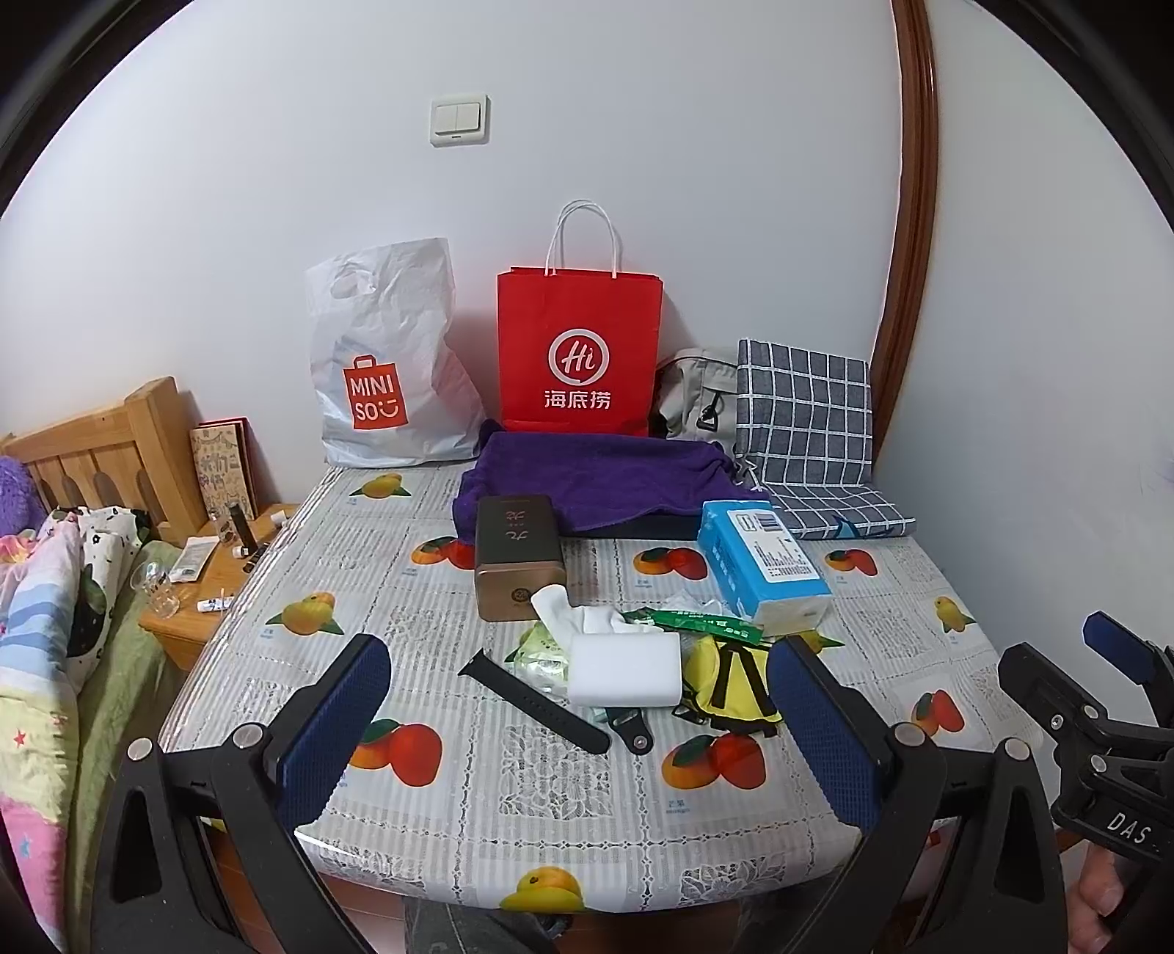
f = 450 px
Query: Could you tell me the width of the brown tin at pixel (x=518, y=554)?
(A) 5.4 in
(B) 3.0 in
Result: B
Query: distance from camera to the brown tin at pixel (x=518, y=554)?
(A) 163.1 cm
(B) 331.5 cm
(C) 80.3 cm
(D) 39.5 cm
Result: D
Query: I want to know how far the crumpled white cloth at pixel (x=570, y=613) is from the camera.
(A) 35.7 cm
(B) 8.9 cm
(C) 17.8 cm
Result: A
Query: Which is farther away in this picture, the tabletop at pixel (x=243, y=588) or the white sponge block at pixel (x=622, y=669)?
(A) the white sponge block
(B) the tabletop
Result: B
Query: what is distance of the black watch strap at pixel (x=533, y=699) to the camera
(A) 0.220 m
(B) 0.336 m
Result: B
